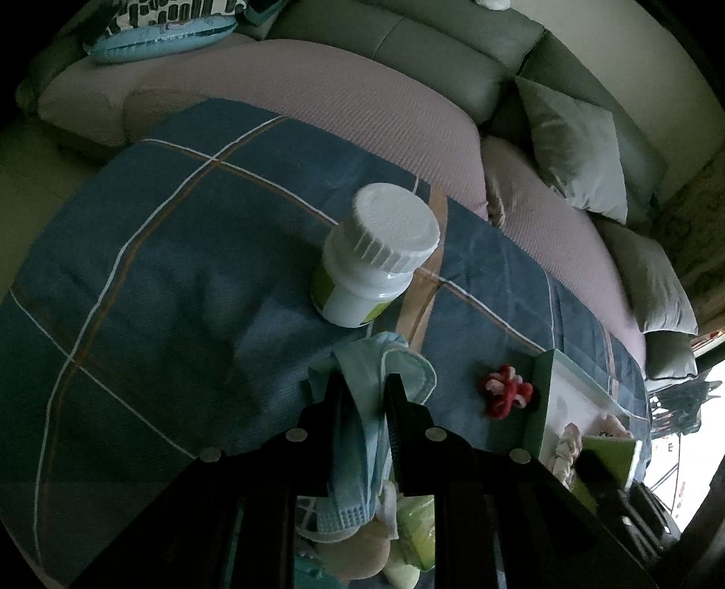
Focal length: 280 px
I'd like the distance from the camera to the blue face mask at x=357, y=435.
Approximately 10.6 cm
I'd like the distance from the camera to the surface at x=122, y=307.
Approximately 14.0 cm
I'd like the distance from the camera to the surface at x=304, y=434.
Approximately 8.0 cm
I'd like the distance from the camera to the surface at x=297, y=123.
Approximately 28.9 cm
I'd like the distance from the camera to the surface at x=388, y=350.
Approximately 12.1 cm
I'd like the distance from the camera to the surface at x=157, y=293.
Approximately 15.4 cm
